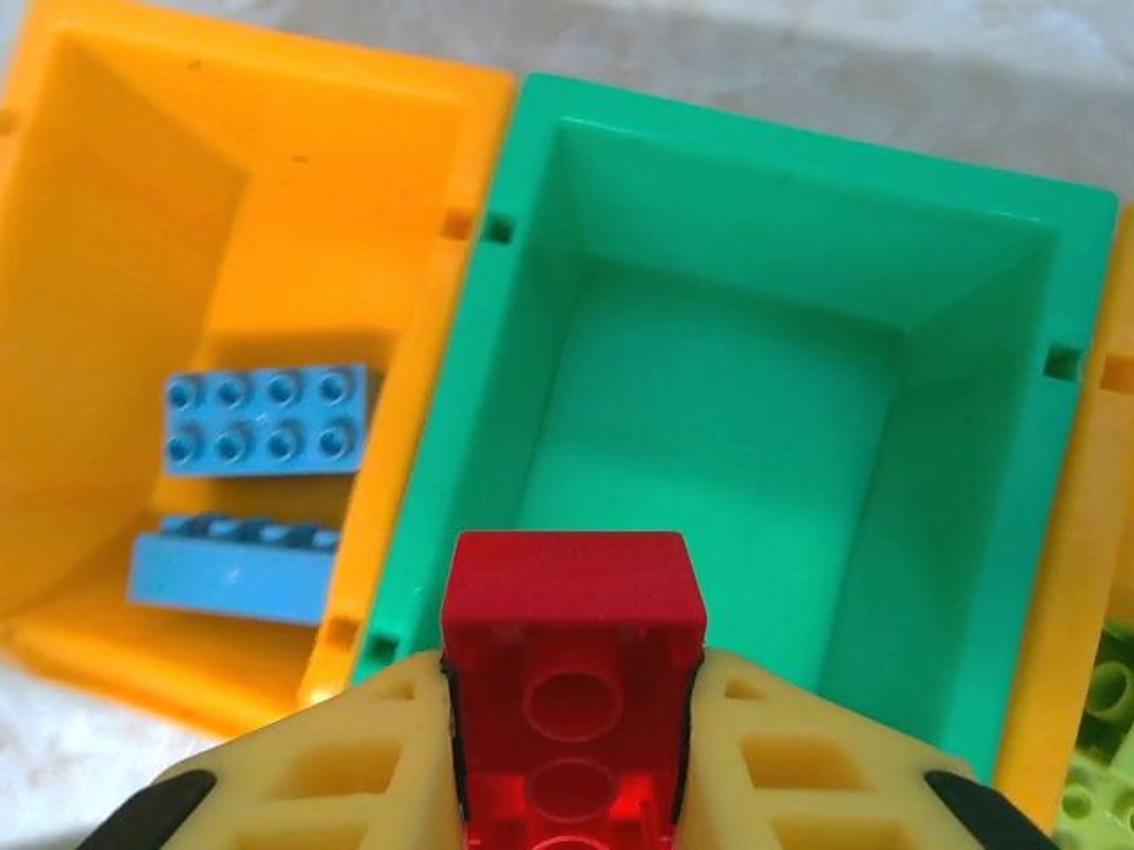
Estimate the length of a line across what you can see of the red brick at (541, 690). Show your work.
Actual span ≈ 2.8 cm
Opposite edges: (450, 690), (690, 690)
Apparent span = 690 − 450 = 240 px
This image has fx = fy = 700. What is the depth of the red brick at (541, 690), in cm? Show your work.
Distance from the camera = focal length × actual span ÷ apparent span = 700 × 2.8 ÷ 240 = 8.2 cm
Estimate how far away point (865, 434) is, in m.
0.205
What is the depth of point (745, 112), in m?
0.219
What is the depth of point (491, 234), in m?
0.147
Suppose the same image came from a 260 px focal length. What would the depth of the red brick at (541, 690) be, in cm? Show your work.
Distance from the camera = focal length × actual span ÷ apparent span = 260 × 2.8 ÷ 240 = 3.0 cm
